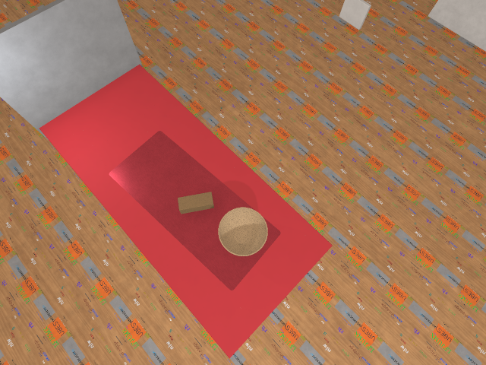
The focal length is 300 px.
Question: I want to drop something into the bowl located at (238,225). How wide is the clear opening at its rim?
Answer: roughly 17.3 cm

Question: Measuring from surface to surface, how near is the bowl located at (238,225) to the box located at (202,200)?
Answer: roughly 6.7 cm

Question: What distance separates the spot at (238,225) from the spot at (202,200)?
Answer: roughly 16.8 cm

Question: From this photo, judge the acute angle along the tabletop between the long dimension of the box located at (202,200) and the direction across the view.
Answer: roughly 11°

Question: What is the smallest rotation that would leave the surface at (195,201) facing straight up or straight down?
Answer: roughly 0°

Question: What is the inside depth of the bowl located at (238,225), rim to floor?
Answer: roughly 6.4 cm

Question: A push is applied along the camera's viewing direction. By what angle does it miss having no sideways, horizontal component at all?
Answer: roughly 23°

